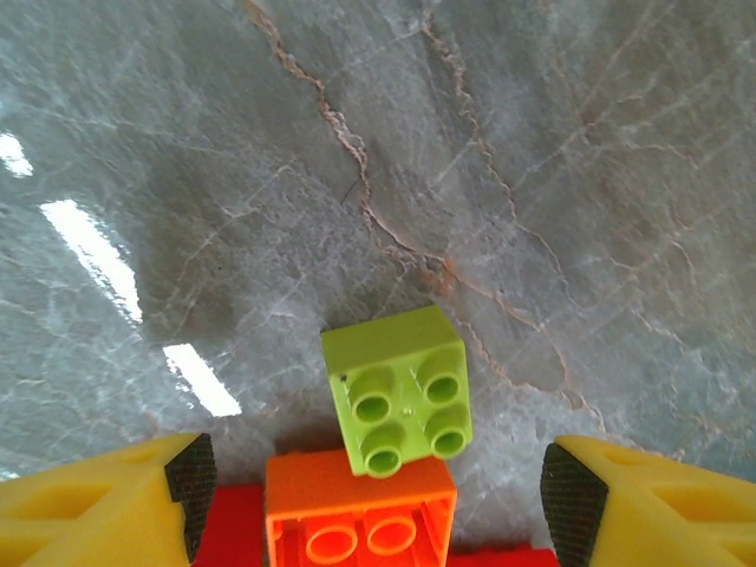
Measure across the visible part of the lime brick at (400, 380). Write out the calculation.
Actual span ≈ 3.6 cm
Endpoints: (385, 316), (420, 459)
Apparent span = √((420 - 385)² + (459 - 316)²) = 147 px
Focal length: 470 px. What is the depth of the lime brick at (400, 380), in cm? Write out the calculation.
Depth = focal length · actual span / apparent span = 470 · 3.6 / 147 = 11.5 cm
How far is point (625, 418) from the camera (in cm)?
15.4
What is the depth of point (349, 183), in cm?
10.4
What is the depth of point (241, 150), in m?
0.097
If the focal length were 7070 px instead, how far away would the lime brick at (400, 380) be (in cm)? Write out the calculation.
Depth = focal length · actual span / apparent span = 7070 · 3.6 / 147 = 173.1 cm
